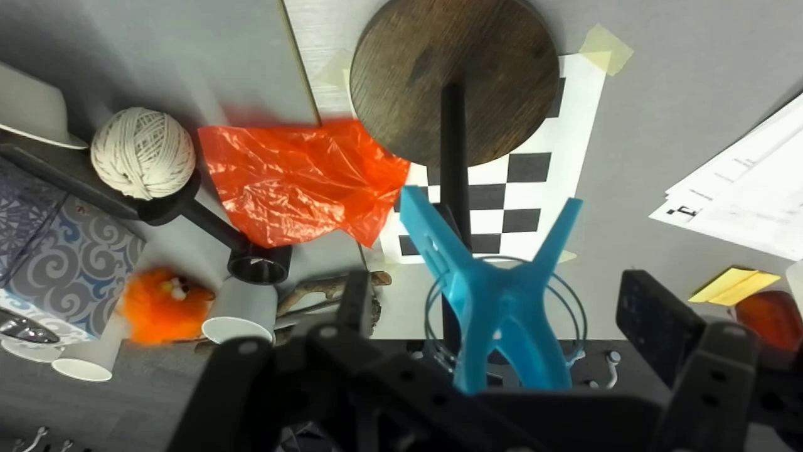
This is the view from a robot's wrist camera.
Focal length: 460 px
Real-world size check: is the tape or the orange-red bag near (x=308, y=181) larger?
the orange-red bag
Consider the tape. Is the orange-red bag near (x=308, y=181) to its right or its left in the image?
left
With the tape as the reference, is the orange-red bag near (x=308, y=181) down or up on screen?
down
